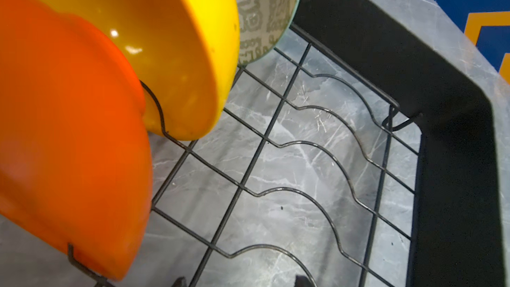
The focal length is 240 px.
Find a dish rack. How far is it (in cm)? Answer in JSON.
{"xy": [402, 69], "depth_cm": 20.3}
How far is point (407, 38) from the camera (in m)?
0.186
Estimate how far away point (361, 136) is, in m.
0.216
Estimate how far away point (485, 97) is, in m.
0.179
